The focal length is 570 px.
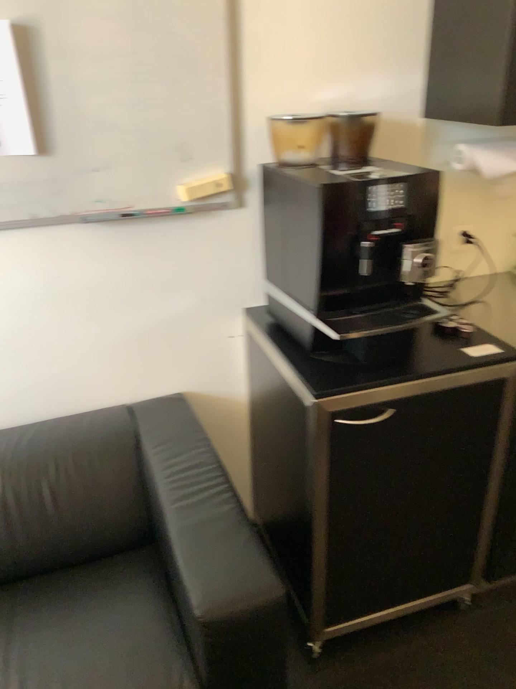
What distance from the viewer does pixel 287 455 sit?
82.2 inches

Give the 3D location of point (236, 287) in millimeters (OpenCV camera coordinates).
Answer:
(-64, -154, 1792)

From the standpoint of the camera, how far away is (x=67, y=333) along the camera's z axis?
5.49 feet

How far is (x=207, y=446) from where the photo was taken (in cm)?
169

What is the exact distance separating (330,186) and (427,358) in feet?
1.73

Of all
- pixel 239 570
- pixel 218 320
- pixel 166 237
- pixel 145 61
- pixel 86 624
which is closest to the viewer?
pixel 239 570

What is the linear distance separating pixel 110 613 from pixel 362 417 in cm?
77

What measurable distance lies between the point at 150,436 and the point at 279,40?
114 centimetres

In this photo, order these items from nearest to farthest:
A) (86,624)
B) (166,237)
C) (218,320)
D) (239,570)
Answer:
(239,570) < (86,624) < (166,237) < (218,320)

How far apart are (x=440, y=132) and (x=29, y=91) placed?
3.98ft

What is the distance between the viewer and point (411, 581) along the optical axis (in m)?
1.75

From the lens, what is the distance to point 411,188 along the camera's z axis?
1.36 metres

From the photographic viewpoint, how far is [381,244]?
1369 mm

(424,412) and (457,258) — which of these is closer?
(424,412)

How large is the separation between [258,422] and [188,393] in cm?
28

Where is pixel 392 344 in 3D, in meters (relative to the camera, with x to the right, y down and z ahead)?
(0.36, 0.02, 1.50)

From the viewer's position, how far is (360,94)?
1674 millimetres

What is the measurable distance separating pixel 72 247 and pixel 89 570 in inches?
34.8

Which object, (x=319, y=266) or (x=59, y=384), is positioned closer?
(x=319, y=266)

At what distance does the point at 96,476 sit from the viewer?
5.20 ft

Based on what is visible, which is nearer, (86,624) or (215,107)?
(86,624)

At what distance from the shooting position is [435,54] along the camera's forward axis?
1.66m

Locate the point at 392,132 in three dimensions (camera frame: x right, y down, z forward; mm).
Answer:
(417, -630, 1753)
